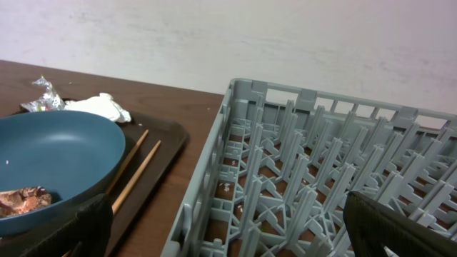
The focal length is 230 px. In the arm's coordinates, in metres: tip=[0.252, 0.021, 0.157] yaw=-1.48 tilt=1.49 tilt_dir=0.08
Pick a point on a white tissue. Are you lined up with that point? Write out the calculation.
White tissue: pixel (98, 106)
Going straight down, the gripper lands: below the picture
Error right in the picture ≈ -0.225 m
Error up in the picture ≈ 0.319 m
Picture right, in the arm's axes = (cos(yaw), sin(yaw)) = (cos(-1.48), sin(-1.48)) = (0.091, -0.996)
Picture up, in the arm's axes = (-sin(yaw), cos(yaw)) = (0.996, 0.091)
Move = error right × picture right + error up × picture up = -0.225 × (0.091, -0.996) + 0.319 × (0.996, 0.091) = (0.297, 0.253) m
New position = tip + move = (0.252, 0.021) + (0.297, 0.253) = (0.549, 0.274) m
Distance to move = √(0.297² + 0.253²) = 0.390 m
Lined up (within 0.02 m)? 0.390 ≥ 0.02, so no
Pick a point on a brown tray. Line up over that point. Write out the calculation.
Brown tray: pixel (167, 131)
Going straight down, the gripper lands: below the picture
Error right in the picture ≈ -0.097 m
Error up in the picture ≈ 0.308 m
Picture right, in the arm's axes = (cos(yaw), sin(yaw)) = (cos(-1.48), sin(-1.48)) = (0.091, -0.996)
Picture up, in the arm's axes = (-sin(yaw), cos(yaw)) = (0.996, 0.091)
Move = error right × picture right + error up × picture up = -0.097 × (0.091, -0.996) + 0.308 × (0.996, 0.091) = (0.298, 0.125) m
New position = tip + move = (0.252, 0.021) + (0.298, 0.125) = (0.550, 0.146) m
Distance to move = √(0.298² + 0.125²) = 0.323 m
Lined up to begin with (within 0.02 m)? 0.323 ≥ 0.02, so no
